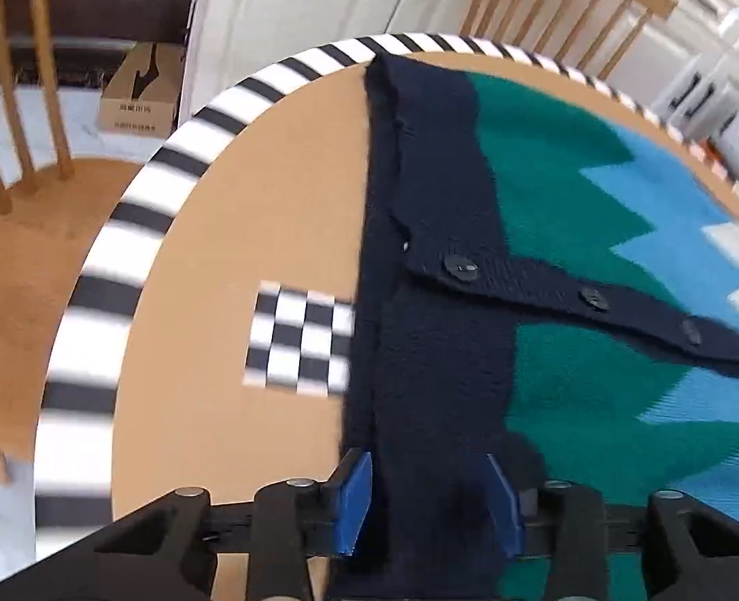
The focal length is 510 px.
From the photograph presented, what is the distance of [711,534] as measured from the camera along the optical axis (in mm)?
71

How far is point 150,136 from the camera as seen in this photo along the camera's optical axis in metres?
1.335

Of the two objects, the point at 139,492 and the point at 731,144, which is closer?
the point at 139,492

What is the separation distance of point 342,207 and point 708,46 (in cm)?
133.1

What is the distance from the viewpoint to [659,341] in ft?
0.964

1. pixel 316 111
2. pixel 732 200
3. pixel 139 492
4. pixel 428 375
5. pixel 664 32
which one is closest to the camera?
pixel 139 492

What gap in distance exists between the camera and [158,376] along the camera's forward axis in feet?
0.619

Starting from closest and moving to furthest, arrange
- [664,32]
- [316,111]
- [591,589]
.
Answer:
[591,589], [316,111], [664,32]

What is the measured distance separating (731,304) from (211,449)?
432 millimetres

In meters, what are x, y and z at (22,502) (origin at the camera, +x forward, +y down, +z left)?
(0.700, 0.331, 0.635)

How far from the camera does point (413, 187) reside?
296mm

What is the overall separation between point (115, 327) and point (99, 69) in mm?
1618

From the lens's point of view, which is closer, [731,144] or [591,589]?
[591,589]

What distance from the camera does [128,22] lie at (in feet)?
4.562

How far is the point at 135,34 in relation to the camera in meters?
1.430

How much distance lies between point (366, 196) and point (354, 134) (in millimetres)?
54

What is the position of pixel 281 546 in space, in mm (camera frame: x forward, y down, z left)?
(78, 41, 16)

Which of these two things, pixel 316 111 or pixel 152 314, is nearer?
pixel 152 314

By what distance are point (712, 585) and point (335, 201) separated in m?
0.249

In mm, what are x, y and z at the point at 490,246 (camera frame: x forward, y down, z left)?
(294, -32, -71)

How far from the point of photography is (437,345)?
9.42 inches

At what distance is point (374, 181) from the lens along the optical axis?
0.290 meters

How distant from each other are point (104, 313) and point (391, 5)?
1.064 metres
